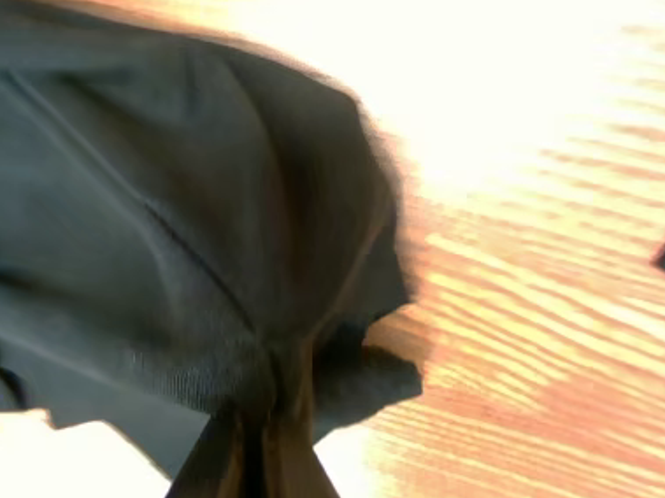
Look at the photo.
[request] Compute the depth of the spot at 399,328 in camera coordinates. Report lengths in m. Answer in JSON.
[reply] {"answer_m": 0.306}
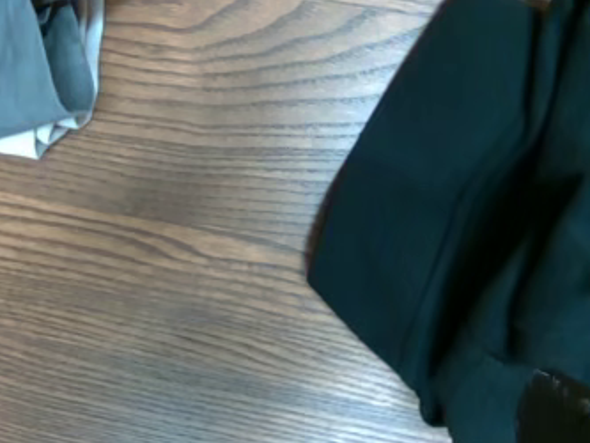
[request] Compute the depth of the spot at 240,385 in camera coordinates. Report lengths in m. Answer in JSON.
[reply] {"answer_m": 0.296}
